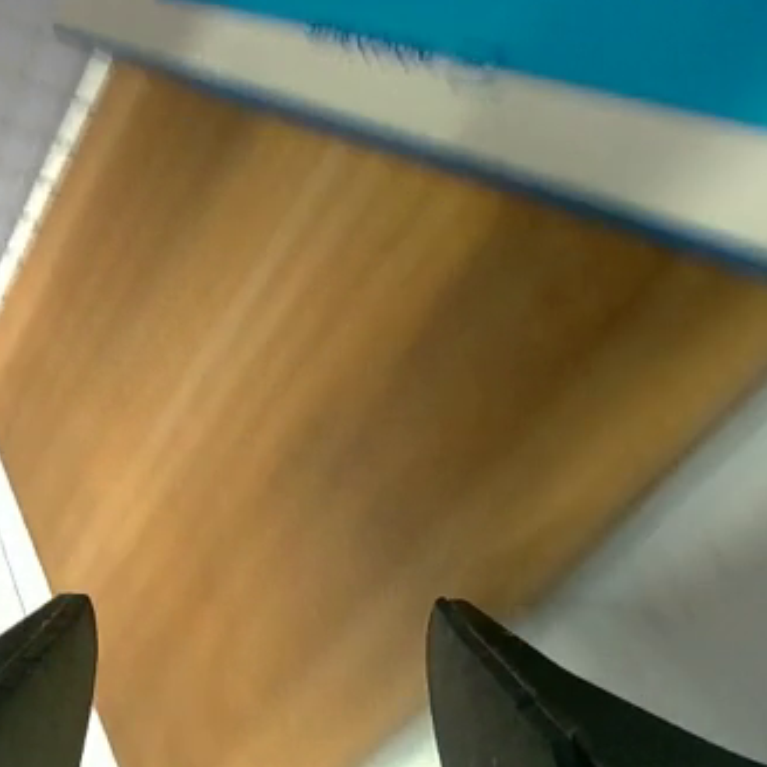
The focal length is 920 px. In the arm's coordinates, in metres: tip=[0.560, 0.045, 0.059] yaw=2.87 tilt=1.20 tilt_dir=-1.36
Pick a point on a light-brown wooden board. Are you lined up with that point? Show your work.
Light-brown wooden board: at (309, 384)
Going straight down, the gripper lands at: (376, 601)
Offset right in the picture ≈ -0.017 m
Offset up in the picture ≈ 0.044 m
Picture right, in the arm's axes = (cos(yaw), sin(yaw)) = (cos(2.87), sin(2.87)) = (-0.963, 0.268)
Picture up, in the arm's axes = (-sin(yaw), cos(yaw)) = (-0.268, -0.963)
Move = offset right × picture right + offset up × picture up = -0.017 × (-0.963, 0.268) + 0.044 × (-0.268, -0.963) = (0.005, -0.047) m
Target = tip + move = (0.560, 0.045) + (0.005, -0.047) = (0.565, -0.002) m
Distance to move = √(0.005² + (-0.047)²) = 0.047 m
Lined up (within 0.02 m)? 0.047 ≥ 0.02, so no
